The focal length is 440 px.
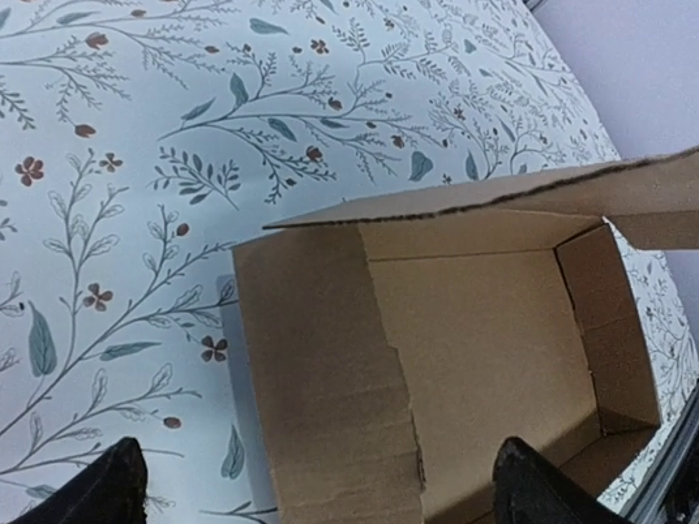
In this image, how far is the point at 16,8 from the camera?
0.672ft

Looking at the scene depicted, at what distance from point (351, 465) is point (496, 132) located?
1.154 ft

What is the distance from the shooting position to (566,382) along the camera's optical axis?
331 millimetres

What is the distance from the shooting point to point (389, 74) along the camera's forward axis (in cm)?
35.7

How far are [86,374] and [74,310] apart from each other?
0.101ft

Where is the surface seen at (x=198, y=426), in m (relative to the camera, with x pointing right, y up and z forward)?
(-0.070, -0.079, 0.192)

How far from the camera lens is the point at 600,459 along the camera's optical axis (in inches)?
11.40

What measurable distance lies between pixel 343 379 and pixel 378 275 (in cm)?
11.5

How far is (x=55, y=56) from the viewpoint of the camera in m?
0.212

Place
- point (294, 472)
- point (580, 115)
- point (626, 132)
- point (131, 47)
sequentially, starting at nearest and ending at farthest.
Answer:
point (294, 472) → point (131, 47) → point (580, 115) → point (626, 132)

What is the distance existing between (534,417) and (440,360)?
0.100 metres

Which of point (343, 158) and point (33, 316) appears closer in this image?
point (33, 316)

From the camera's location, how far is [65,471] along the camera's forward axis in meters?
0.154

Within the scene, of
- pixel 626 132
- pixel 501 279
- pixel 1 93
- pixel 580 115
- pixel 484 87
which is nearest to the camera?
pixel 1 93

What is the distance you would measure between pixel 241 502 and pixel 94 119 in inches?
8.66

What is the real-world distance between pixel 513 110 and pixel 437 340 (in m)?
0.298

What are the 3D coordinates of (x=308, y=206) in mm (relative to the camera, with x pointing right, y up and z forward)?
(-25, 34, 267)

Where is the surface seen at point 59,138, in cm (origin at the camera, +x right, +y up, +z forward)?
(-15.8, 6.6, 20.0)

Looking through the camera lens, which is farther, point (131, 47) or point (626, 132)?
point (626, 132)

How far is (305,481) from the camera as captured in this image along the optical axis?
16.2 cm

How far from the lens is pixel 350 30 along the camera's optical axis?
1.163ft

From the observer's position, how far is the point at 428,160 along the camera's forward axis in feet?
1.111

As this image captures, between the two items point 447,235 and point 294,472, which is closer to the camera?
point 294,472
